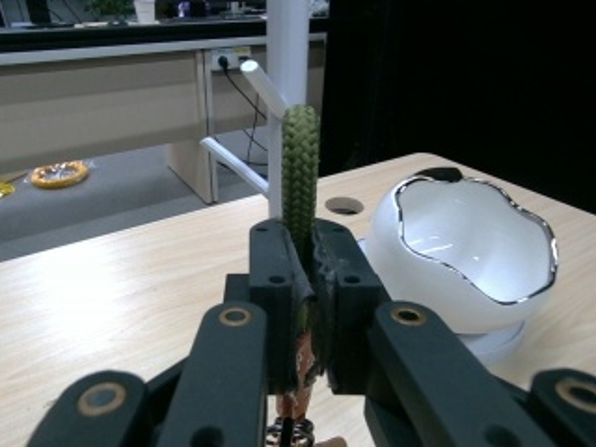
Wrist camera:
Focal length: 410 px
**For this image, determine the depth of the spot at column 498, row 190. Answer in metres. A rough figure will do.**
The spot at column 498, row 190 sits about 0.35 metres away.

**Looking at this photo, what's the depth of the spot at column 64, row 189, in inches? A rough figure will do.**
About 76 inches from the camera.

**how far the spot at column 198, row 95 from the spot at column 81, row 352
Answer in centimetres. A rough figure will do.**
Just about 146 centimetres.

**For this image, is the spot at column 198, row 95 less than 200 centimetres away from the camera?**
Yes.

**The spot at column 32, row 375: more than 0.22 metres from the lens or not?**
Yes.

